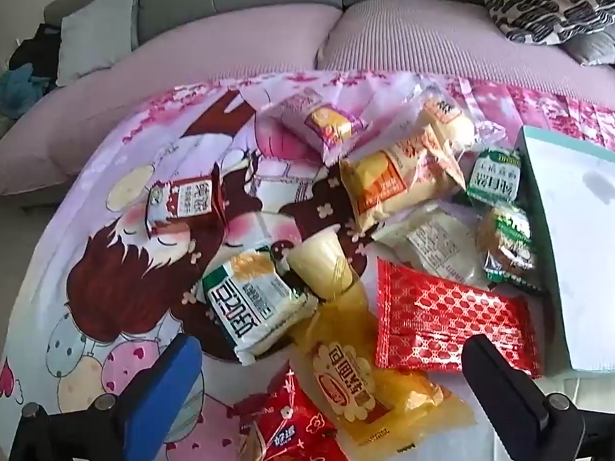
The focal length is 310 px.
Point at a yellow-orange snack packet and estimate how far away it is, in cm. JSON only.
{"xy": [418, 169], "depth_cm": 21.0}
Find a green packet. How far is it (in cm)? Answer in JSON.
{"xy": [254, 305], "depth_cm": 17.6}
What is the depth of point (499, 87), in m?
0.33
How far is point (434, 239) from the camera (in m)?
0.20
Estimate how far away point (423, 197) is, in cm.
22.3
